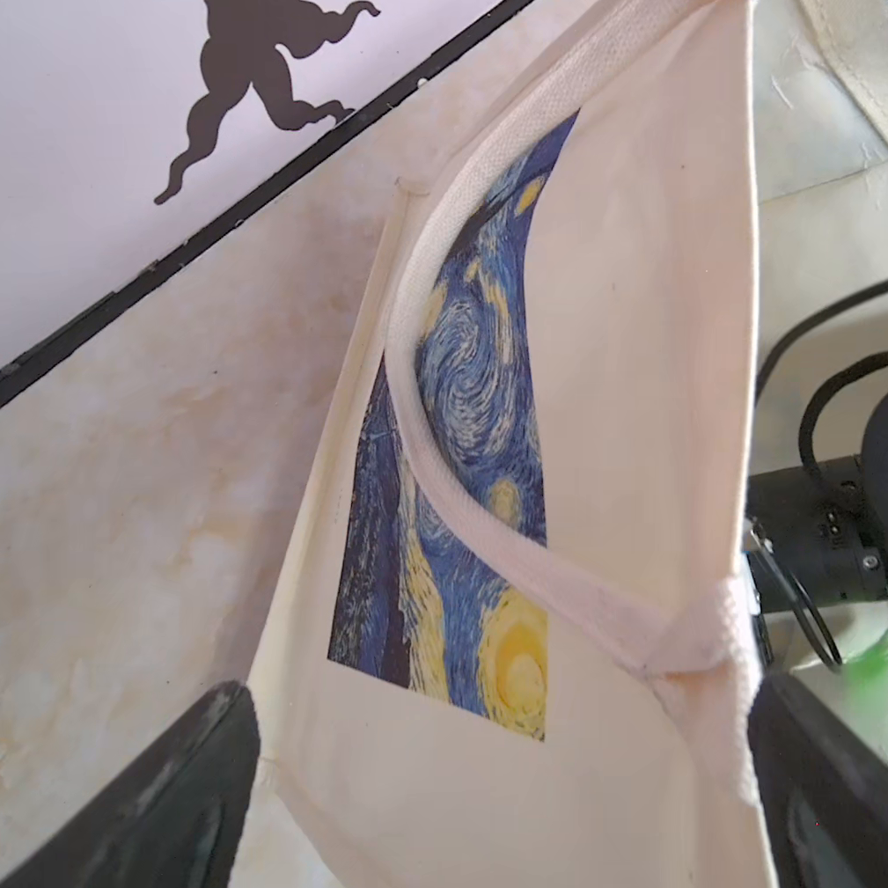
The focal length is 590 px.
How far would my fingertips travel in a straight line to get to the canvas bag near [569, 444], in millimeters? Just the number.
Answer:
93
